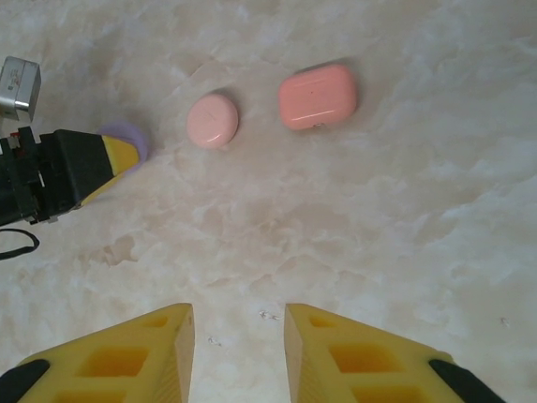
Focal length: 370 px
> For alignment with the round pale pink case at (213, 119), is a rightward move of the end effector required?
No.
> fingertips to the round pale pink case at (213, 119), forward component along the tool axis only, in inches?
9
